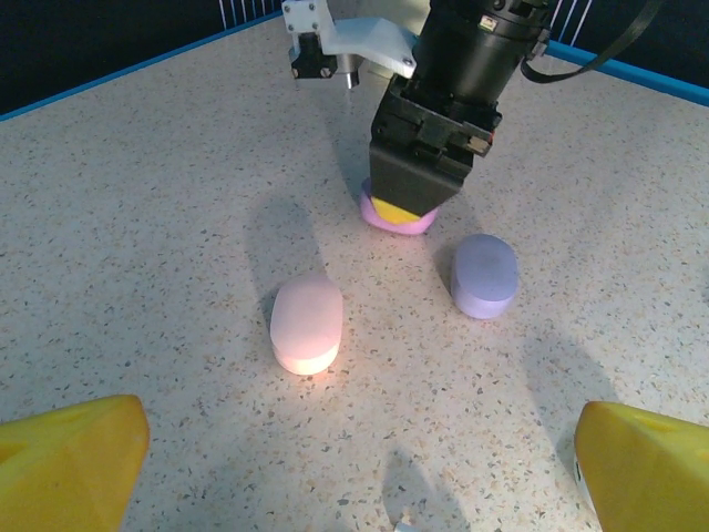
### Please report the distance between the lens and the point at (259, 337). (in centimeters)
Looks like 26.4 centimeters.

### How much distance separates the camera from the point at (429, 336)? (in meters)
Estimated at 0.271 meters.

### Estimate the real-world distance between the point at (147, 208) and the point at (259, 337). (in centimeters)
Roughly 15.1 centimeters in a straight line.

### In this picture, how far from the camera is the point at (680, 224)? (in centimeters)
Roughly 35.3 centimeters.

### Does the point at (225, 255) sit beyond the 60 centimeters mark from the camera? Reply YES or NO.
NO.

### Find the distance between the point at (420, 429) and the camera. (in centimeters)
Estimated at 23.2 centimeters.

